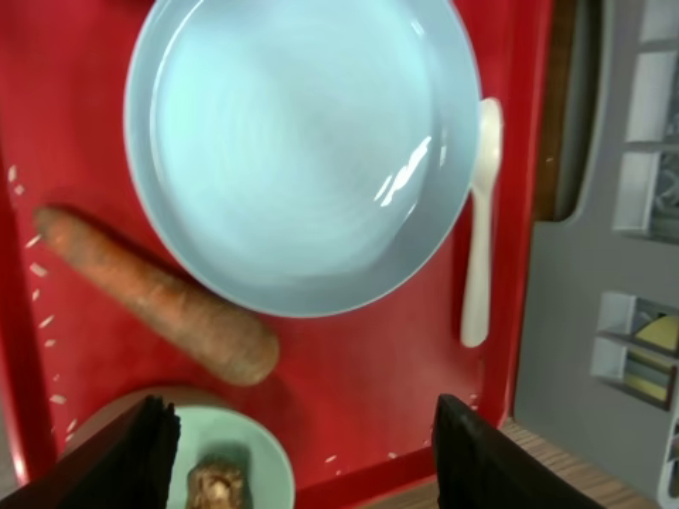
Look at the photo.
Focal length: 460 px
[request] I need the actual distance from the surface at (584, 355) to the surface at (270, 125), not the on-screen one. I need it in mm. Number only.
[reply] 249
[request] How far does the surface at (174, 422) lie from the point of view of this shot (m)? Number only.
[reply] 0.096
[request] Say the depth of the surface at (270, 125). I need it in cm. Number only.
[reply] 22.5
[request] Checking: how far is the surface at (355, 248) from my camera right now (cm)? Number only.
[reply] 26.1
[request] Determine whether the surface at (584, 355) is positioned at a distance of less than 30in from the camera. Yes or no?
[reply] Yes
